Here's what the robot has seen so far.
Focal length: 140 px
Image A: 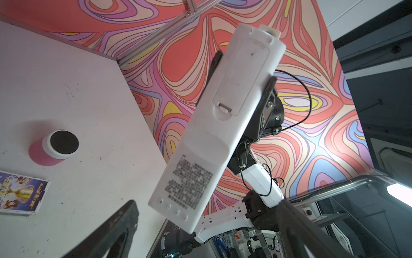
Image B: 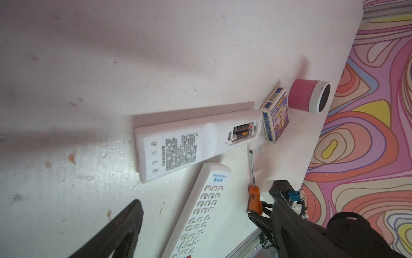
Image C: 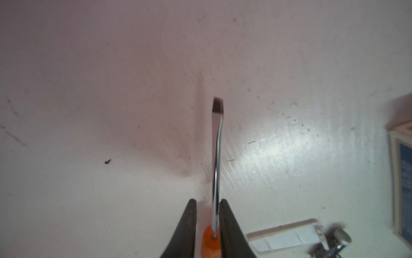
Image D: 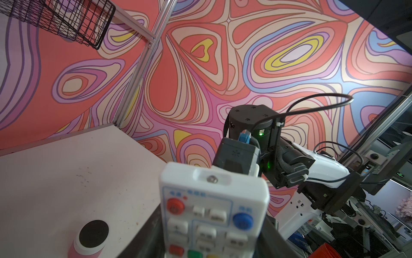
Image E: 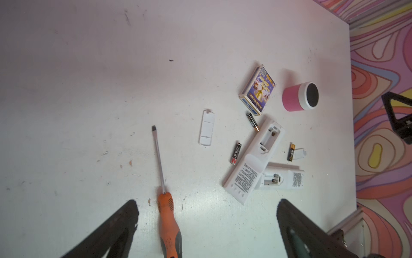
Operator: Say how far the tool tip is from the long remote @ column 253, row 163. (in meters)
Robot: 0.220 m.
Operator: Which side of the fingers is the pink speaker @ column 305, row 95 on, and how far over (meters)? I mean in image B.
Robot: Right by 0.201 m.
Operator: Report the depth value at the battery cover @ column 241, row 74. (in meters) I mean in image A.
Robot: 0.126 m.
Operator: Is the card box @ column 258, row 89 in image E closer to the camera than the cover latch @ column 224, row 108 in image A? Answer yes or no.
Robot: No.
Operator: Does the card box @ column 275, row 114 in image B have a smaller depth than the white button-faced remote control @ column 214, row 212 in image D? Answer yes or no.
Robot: No.
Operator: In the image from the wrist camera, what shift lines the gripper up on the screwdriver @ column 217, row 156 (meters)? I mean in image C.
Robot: Right by 0.008 m, up by 0.027 m.
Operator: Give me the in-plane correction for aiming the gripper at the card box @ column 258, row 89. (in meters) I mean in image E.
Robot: Right by 0.116 m, up by 0.016 m.
